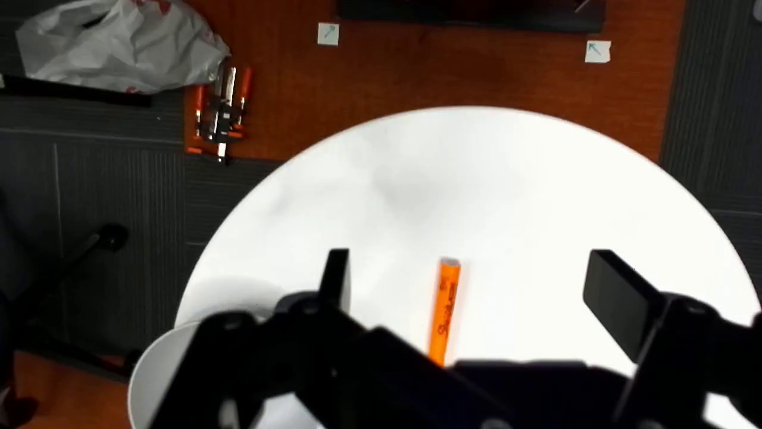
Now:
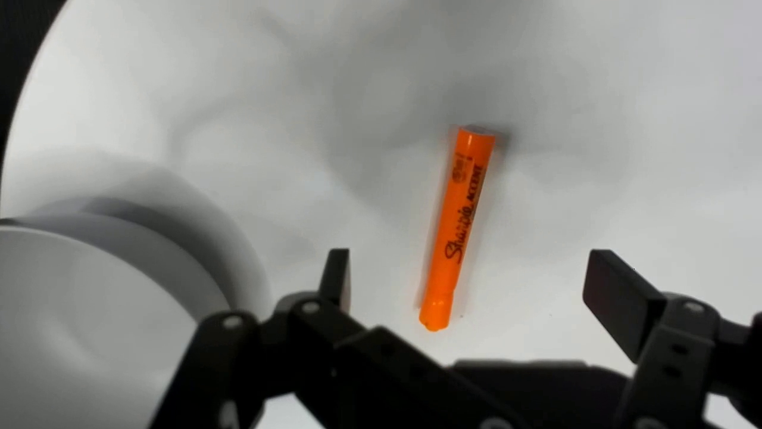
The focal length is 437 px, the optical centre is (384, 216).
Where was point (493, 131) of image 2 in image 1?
[459, 263]
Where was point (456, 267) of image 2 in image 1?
[445, 340]
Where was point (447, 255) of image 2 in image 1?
[439, 332]
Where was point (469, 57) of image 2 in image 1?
[444, 226]
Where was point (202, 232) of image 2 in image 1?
hidden
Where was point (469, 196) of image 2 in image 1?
[449, 299]
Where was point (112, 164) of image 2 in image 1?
[250, 285]
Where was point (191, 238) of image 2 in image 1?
hidden
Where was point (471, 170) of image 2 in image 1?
[449, 284]
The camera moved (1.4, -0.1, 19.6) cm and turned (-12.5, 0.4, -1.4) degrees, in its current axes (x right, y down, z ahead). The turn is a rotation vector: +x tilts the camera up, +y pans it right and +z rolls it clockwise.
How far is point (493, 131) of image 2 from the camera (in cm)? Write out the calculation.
Match in image 1: (459, 263)
Lens distortion: small
Corrected for the turn = (459, 263) rotated by (12.5, -0.4, 1.4) degrees = (456, 169)
Parallax in y = 169 - 131 = 38 px
Pixels from centre = 169 - 216 = -47 px
Depth = (focal length × move down - pixels from centre × move ahead) / parallax = (437 × (-0.1) - (-47) × 19.6) / 38 = (-43.7 - (-921.2)) / 38 = 877.5 / 38 = 23.1 cm
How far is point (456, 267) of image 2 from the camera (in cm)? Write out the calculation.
Match in image 1: (445, 340)
Lens distortion: small
Corrected for the turn = (445, 340) rotated by (12.5, -0.4, 1.4) degrees = (438, 243)
Parallax in y = 243 - 267 = -24 px
Pixels from centre = 243 - 216 = 27 px
Depth = (focal length × move down - pixels from centre × move ahead) / parallax = (437 × (-0.1) - 27 × 19.6) / (-24) = (-43.7 - 529.2) / (-24) = -572.9 / (-24) = 23.9 cm
